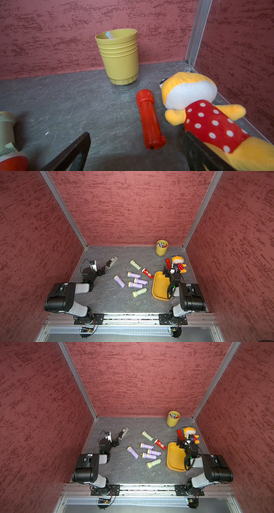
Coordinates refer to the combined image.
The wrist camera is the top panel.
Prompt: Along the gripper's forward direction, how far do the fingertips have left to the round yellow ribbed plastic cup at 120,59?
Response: 0.189m ahead.

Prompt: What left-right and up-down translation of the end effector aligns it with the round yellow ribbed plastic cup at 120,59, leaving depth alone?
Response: It needs 0.042m to the left and 0.029m up.

